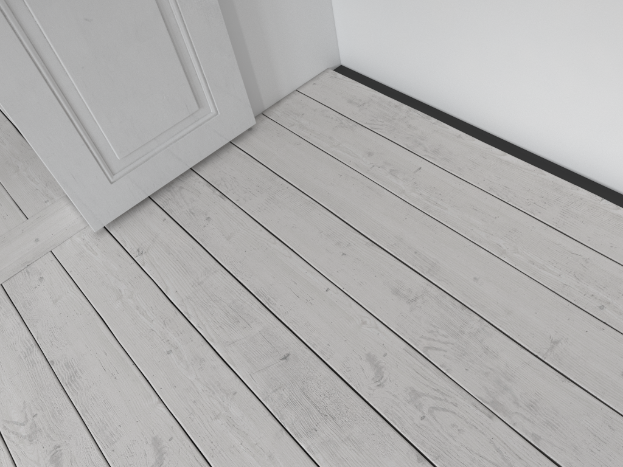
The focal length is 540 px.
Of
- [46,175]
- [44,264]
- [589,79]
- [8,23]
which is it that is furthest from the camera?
[46,175]

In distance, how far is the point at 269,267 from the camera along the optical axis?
5.03 feet

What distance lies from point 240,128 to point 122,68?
492 millimetres

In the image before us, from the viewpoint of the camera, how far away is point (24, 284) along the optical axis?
166cm

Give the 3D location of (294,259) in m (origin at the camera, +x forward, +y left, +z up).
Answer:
(1.54, 0.05, -0.08)

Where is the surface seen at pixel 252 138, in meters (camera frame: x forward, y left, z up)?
(1.92, 0.21, 0.33)

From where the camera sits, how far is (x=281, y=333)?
4.55 feet

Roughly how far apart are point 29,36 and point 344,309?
103cm

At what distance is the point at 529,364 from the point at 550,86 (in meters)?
0.76

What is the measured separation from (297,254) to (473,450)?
2.29ft

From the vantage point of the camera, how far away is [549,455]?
109 centimetres

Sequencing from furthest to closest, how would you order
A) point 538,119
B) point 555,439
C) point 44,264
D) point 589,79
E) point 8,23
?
point 44,264
point 538,119
point 589,79
point 8,23
point 555,439

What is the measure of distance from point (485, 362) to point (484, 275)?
0.24m

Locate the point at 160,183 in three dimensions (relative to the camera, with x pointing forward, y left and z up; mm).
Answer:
(1790, 500, 158)

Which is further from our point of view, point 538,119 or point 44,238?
point 44,238

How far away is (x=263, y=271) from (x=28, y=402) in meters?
0.69

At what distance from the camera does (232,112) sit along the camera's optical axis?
1.84 meters

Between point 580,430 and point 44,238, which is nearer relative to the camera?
point 580,430

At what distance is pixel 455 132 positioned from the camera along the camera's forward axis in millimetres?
1761

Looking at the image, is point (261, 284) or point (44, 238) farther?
point (44, 238)

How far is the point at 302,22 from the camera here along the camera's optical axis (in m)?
1.93

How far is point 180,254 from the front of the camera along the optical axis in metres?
1.62

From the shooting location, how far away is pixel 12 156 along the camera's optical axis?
83.1 inches
